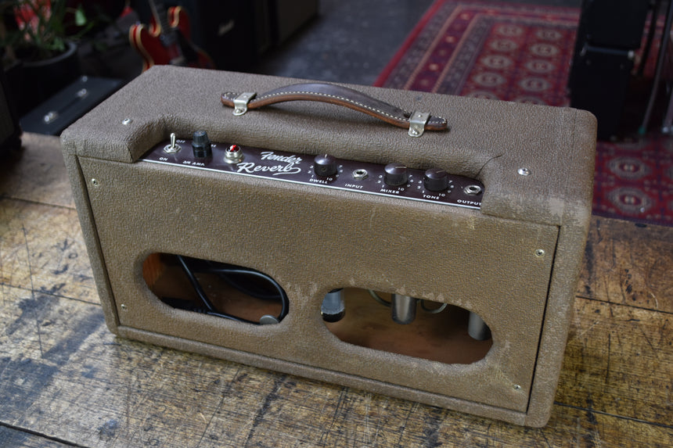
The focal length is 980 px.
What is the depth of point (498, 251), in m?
0.820
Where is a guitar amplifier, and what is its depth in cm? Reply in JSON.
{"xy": [339, 231], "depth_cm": 85.7}
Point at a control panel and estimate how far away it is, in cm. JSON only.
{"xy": [319, 170], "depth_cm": 86.0}
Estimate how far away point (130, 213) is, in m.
0.916
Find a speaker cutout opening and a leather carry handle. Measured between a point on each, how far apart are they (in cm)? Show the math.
Speaker cutout opening: at (406, 325), depth ≈ 98.1 cm
Leather carry handle: at (340, 100), depth ≈ 89.0 cm
Gap across the image ≈ 22.4 cm
Depth gap = 98.1 - 89.0 = 9.1 cm
Total distance = √(gap across the image² + depth gap²) = √(22.4² + 9.1²) = 24.2 cm
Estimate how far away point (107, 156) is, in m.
0.890
